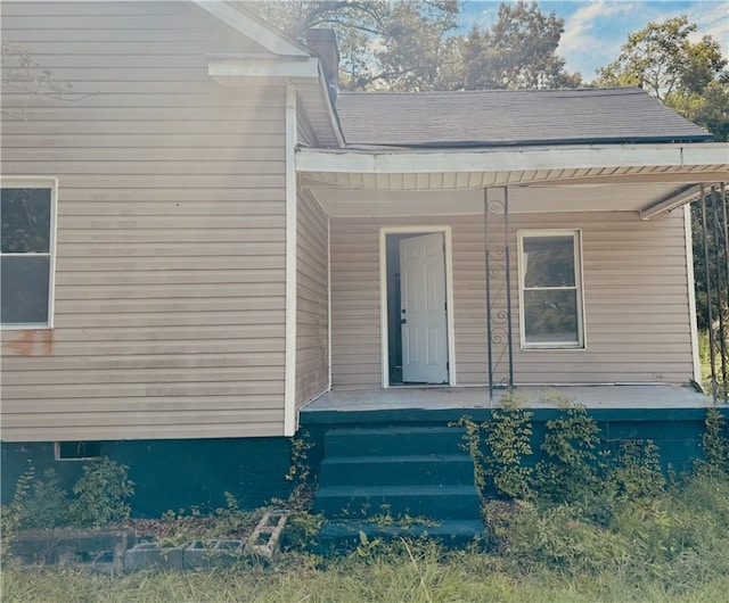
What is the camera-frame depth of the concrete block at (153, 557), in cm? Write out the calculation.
Edge pixels: (124, 558), (183, 555)
Physical size across the view ≈ 37.9 cm
Size in pixels = √((183 - 124)² + (558 - 555)²) = 59 px
Focal length ≈ 500 px
Distance = focal length · physical size / size in pixels = 500 · 37.9 / 59 = 321.2 cm
